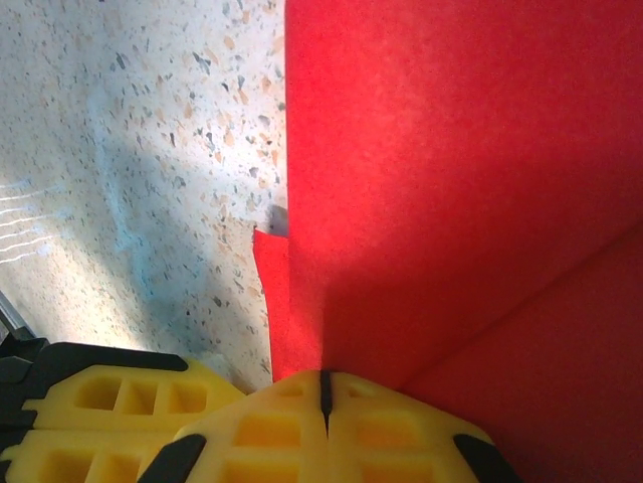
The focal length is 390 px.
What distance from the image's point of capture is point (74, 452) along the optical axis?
0.091 metres

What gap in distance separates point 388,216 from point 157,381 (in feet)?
0.280

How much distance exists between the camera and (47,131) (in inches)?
6.77

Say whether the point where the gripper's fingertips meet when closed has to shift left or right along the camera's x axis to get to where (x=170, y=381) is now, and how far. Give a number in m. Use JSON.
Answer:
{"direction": "left", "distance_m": 0.045}

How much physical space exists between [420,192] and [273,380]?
0.070 meters

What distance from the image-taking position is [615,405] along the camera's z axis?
0.173 feet

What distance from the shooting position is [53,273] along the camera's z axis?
0.836 ft

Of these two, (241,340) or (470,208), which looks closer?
(470,208)

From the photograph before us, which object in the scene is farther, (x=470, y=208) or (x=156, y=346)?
(x=156, y=346)

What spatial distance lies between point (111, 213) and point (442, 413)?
14.1 cm

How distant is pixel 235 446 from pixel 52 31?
0.152 metres

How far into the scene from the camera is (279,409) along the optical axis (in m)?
0.071

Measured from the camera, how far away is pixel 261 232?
0.298 feet

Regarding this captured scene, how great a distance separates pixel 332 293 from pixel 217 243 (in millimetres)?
42

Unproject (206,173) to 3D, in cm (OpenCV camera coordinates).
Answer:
(-3.0, -1.8, 10.1)

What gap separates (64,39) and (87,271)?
0.372 ft

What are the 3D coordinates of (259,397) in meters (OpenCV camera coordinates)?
(-0.012, 0.029, 0.075)

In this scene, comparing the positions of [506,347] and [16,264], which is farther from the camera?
[16,264]

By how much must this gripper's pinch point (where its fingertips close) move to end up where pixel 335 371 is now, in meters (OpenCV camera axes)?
(0.001, -0.006, -0.005)

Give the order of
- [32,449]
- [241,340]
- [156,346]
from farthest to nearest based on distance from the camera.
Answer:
[156,346]
[241,340]
[32,449]

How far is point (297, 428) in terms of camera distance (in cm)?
6.8

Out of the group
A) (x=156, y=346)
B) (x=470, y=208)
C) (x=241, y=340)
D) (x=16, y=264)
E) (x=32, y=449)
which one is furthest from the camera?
(x=16, y=264)

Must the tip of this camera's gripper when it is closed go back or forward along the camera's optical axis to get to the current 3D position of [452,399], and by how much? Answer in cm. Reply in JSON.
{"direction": "back", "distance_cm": 2.3}

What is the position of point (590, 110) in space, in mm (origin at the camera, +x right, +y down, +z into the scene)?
(31, -16, 45)

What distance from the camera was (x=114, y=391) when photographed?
11.1cm

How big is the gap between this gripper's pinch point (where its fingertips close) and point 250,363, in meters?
0.034

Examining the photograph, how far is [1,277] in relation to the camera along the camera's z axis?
43.8 centimetres
